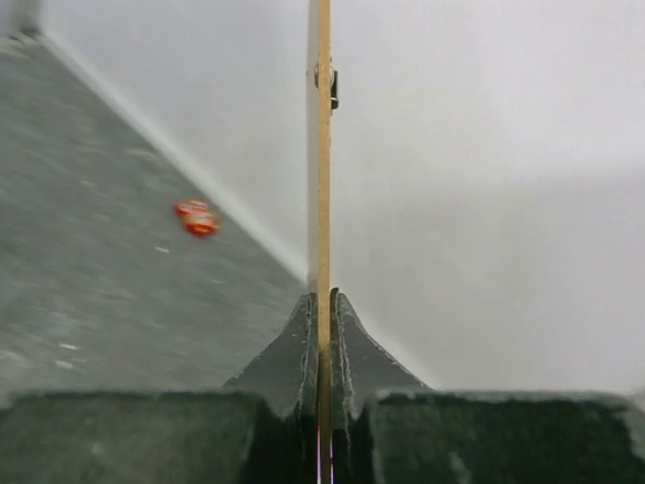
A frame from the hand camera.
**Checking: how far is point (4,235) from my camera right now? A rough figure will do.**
Somewhere near 64 cm.

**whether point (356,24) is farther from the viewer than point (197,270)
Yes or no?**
no

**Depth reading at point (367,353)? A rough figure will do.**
About 9 cm from the camera.

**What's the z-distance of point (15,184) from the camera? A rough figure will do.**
Point (15,184) sits about 70 cm away.

